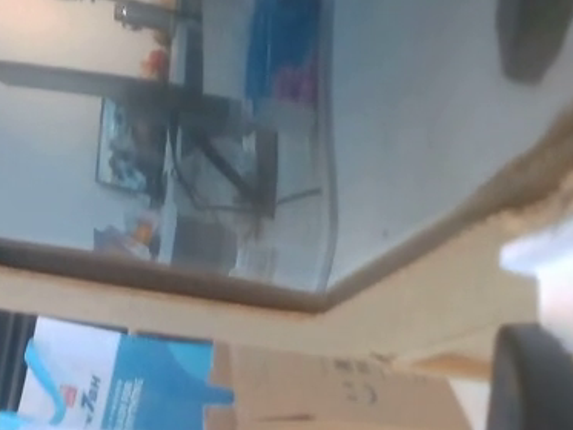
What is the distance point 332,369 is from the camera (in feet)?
1.846

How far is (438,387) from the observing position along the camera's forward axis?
0.571 metres

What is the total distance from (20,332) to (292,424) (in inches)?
58.17

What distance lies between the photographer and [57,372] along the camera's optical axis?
1.264m

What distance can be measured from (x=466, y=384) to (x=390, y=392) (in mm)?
47

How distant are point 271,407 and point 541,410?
0.431m

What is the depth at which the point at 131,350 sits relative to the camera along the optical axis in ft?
4.295

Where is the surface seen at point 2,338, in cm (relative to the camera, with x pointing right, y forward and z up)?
(-57.3, 186.8, -25.0)

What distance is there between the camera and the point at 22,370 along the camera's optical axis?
1858mm

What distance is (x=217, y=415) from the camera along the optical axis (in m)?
0.631

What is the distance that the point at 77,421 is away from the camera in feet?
4.107

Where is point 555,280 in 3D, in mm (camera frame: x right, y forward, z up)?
(35, 122, -9)

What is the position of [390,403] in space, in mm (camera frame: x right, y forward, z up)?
(61, 543, -110)

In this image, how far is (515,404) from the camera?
9.7cm

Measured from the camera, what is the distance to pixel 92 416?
1.258 m

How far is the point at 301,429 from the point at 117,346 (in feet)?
2.744
